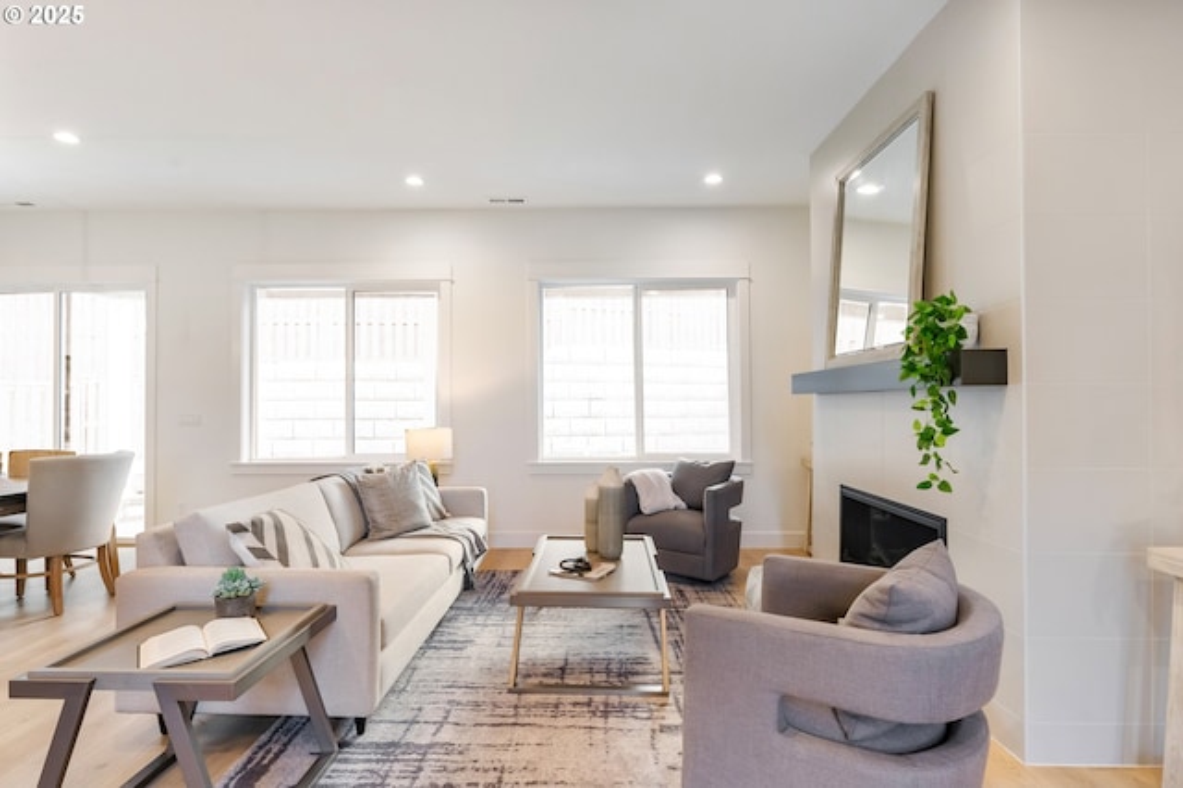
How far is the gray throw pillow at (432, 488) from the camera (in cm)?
367.6
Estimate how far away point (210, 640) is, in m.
1.616
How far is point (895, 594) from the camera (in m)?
1.279
